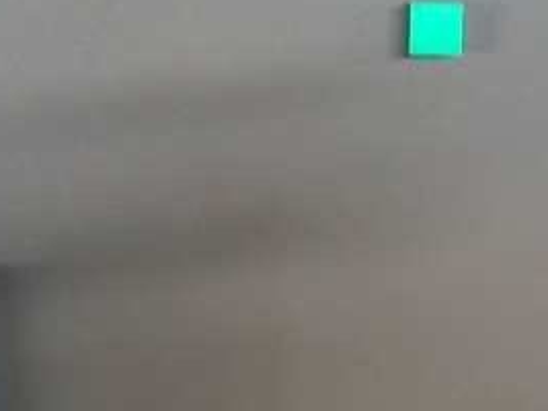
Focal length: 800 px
Operator: What's the small bright green solid cube at x=434, y=19's width? No need to be exact.
Robot: 4 cm.
Operator: distance camera the small bright green solid cube at x=434, y=19
No need to be exact.
Robot: 53 cm.
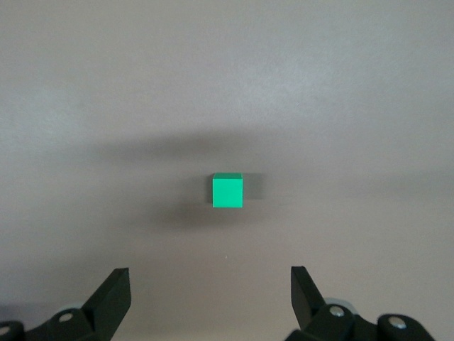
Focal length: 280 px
Operator: distance camera the small bright green solid cube at x=228, y=184
No need to be exact.
Robot: 32 cm.
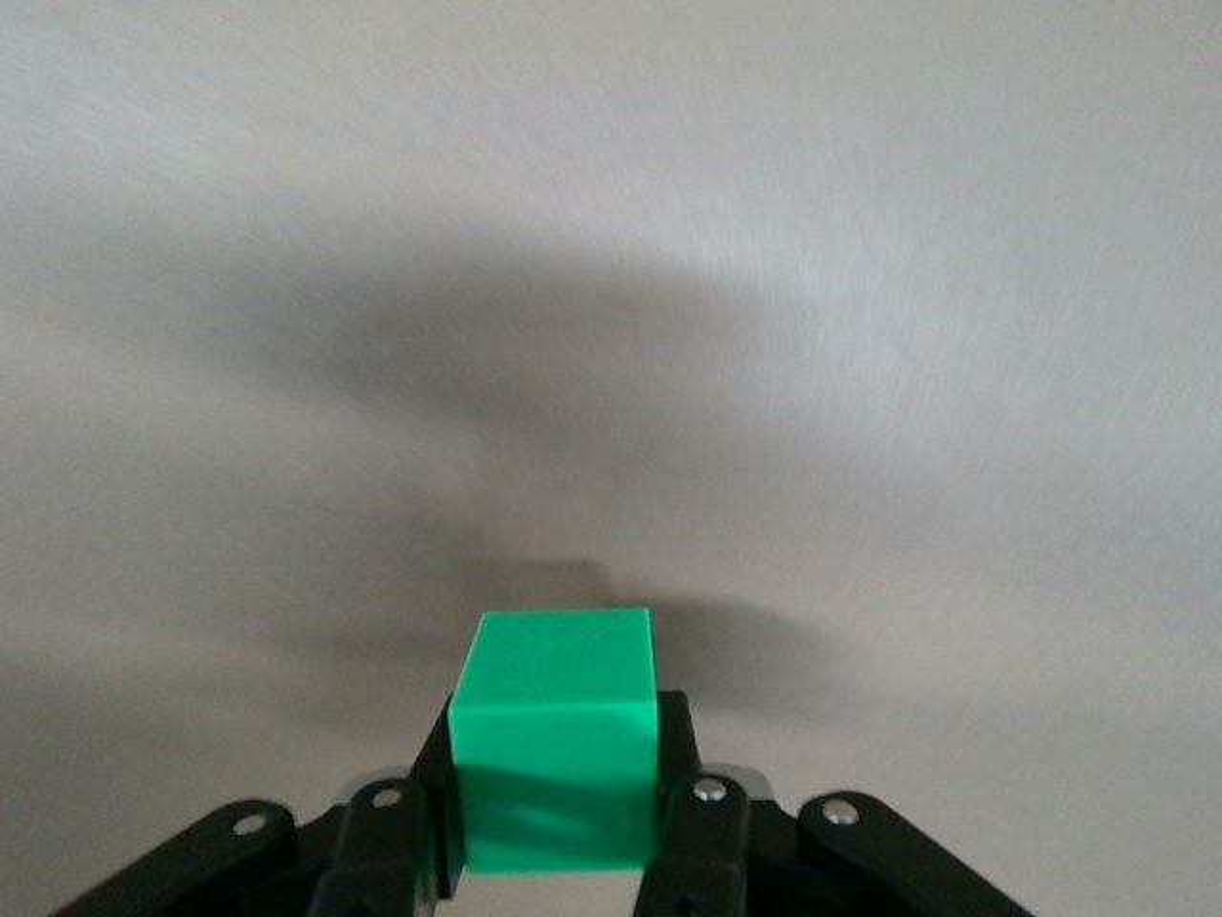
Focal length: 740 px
Operator: distance camera the small bright green solid cube at x=554, y=707
No need to be exact.
Robot: 12 cm.
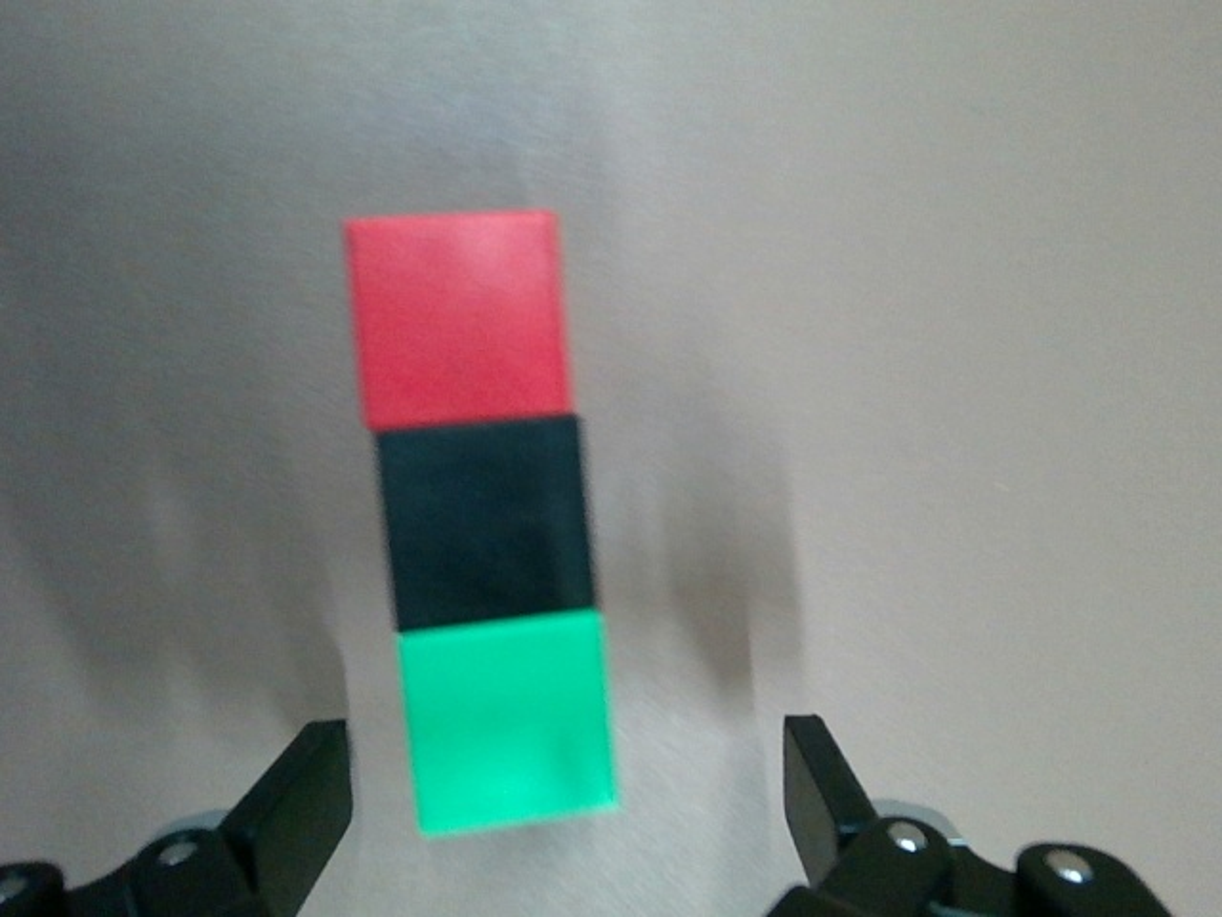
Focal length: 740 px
Operator: distance camera the small bright green solid cube at x=506, y=696
No need to be exact.
Robot: 12 cm.
